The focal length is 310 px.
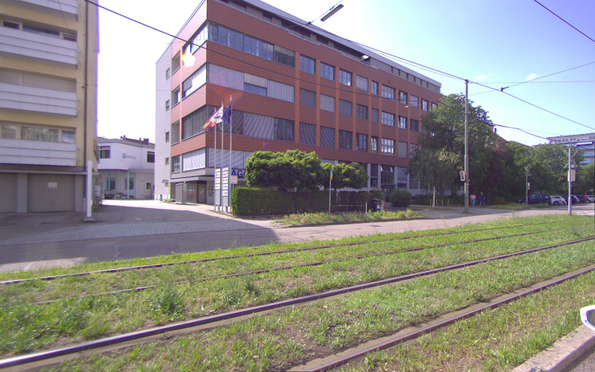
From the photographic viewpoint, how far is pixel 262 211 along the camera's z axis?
18635 millimetres

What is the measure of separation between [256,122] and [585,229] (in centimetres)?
2978

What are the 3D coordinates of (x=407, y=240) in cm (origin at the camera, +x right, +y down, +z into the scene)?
(309, 143, 872)

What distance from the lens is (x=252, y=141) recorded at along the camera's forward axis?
114ft

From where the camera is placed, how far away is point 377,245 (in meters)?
8.04

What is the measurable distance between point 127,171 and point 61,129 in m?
46.3

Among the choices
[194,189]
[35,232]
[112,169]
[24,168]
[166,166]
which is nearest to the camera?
[35,232]

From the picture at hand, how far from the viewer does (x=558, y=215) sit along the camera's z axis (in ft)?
59.1

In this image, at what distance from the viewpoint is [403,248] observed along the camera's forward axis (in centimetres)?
746

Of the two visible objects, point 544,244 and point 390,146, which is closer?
point 544,244

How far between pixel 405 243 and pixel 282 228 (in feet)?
19.7

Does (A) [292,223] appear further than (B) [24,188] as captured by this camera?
No

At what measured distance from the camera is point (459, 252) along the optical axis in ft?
24.0

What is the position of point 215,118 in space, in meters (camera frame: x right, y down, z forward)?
(-5.49, -4.36, 19.90)

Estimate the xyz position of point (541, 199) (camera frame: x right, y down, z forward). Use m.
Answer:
(34.04, 1.49, 42.92)

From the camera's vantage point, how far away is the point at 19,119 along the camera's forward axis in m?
17.1

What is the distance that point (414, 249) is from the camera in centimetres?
746

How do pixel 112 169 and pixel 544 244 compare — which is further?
pixel 112 169

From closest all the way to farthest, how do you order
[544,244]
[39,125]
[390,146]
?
[544,244] < [39,125] < [390,146]

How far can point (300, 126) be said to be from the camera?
39.3m

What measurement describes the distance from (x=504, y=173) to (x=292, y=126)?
1182 inches

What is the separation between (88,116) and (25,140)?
3426 mm

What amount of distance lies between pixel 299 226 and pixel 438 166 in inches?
756
